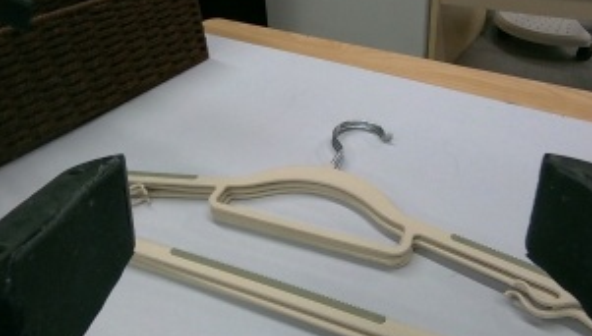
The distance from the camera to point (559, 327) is 24.4 cm.
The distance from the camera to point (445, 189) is 33.7 cm.
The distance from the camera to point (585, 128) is 37.6 cm.
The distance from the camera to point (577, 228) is 8.2 cm.
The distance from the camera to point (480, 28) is 193.2 cm.
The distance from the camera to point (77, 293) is 7.3 cm.
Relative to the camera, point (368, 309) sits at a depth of 26.5 cm.
